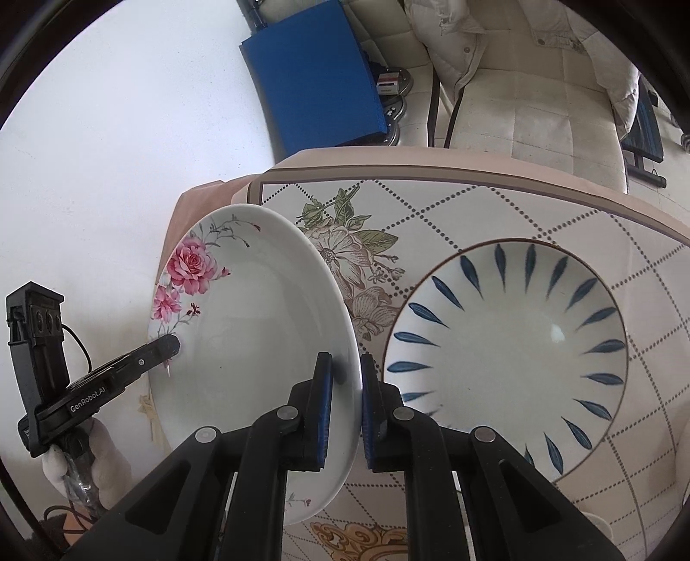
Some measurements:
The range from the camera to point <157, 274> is 52.7 centimeters.
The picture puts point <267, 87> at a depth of 55.6 centimeters.
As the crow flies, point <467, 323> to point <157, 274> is 64.3 centimeters.
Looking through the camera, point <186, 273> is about 18.4 centimeters away.
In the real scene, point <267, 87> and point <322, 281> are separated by 74.7 centimeters, point to point.
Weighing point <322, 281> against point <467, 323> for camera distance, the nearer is point <322, 281>.
